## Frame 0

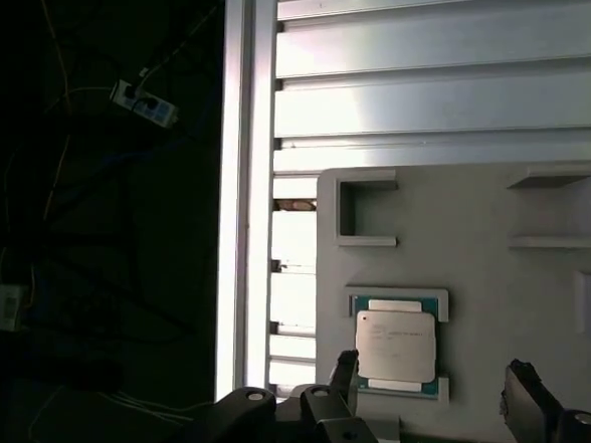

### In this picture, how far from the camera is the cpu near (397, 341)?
8.6 in

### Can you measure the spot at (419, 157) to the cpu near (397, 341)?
4.2 in

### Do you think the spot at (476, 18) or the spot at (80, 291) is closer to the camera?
The spot at (476, 18)

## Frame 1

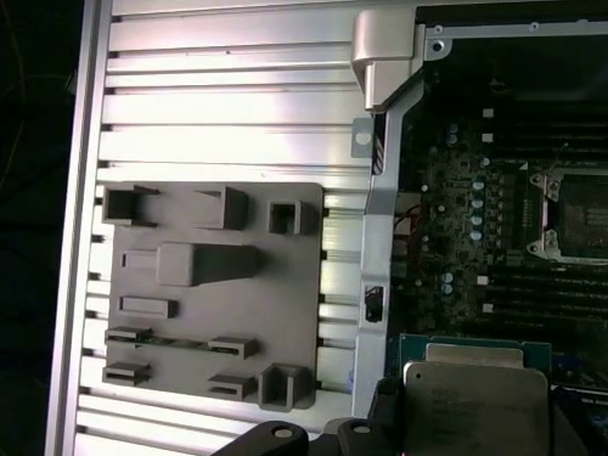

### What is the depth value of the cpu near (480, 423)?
5.9 in

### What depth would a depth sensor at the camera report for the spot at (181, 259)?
12.4 in

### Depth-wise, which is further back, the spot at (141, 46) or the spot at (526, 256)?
The spot at (141, 46)

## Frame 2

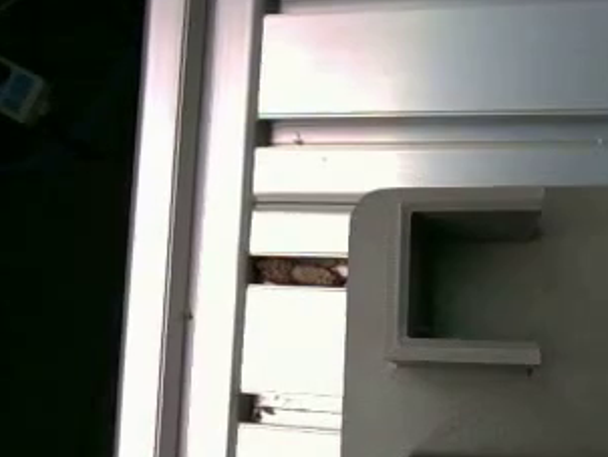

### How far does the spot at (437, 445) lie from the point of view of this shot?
7.9 in

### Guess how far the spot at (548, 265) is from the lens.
8.1 in

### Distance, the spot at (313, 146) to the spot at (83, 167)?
36.8 in

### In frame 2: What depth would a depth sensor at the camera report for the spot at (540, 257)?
8.1 in

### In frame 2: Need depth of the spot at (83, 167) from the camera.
43.8 in

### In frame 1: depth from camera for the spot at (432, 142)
15.4 in

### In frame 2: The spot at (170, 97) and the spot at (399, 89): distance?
2.6 in

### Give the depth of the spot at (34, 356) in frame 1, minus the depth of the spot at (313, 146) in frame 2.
50.0 in

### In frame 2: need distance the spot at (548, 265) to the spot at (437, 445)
2.1 in

